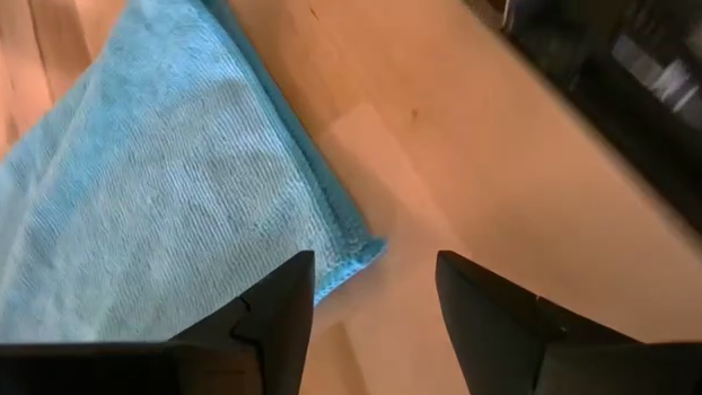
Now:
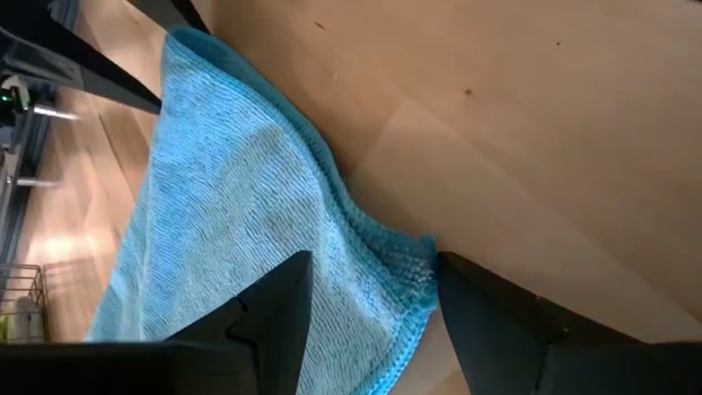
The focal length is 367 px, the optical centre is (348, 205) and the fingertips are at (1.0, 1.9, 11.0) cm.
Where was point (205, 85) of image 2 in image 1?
[189, 17]
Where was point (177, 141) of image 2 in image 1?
[141, 57]
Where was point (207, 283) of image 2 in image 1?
[121, 203]
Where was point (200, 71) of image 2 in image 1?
[188, 2]
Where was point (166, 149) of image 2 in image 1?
[125, 60]
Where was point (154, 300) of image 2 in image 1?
[49, 206]
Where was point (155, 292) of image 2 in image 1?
[54, 199]
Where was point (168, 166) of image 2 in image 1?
[120, 77]
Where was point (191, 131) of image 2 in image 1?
[158, 53]
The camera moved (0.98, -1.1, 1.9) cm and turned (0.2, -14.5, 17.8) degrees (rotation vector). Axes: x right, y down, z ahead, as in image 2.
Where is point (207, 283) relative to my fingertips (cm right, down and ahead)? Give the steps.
Match in image 1: (121, 203)
Lens distortion: small
Corrected for the turn = (121, 203) rotated by (-0.2, 14.5, -17.8) degrees = (242, 253)
Disparity in x = 242 − 207 = 35 px
Pixels from centre = 242 − 348 = -106 px
Depth = (focal length × move right − pixels from centre × move ahead) / disparity = (367 × 0.98 − (-106) × 1.9) / 35 = (359.66 − (-201.4)) / 35 = 561.06 / 35 = 16.0 cm
Right of the camera = (x − centre x) × depth / focal length = (207 − 348) × 16.0 / 367 = -6.1 cm
Down from the camera = (y − centre y) × depth / focal length = (283 − 205) × 16.0 / 367 = 3.4 cm
From the fingertips = (right, down, depth) − fingertips = (-6.1, 3.4, 16.0) − (1.0, 1.9, 11.0) = (-7.1, 1.5, 5.0) cm
Between the fingers? no
